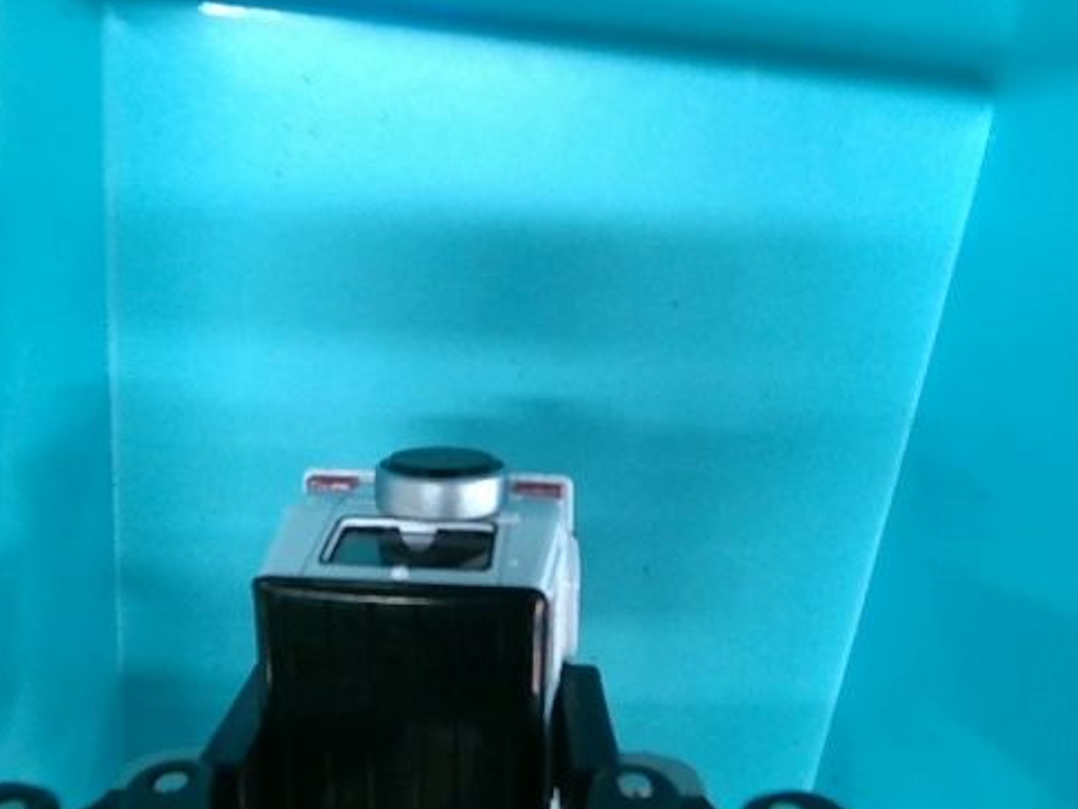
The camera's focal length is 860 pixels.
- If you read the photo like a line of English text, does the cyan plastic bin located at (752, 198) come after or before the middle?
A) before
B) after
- B) after
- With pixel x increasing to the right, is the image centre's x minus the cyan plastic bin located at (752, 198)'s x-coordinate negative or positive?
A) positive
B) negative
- B) negative
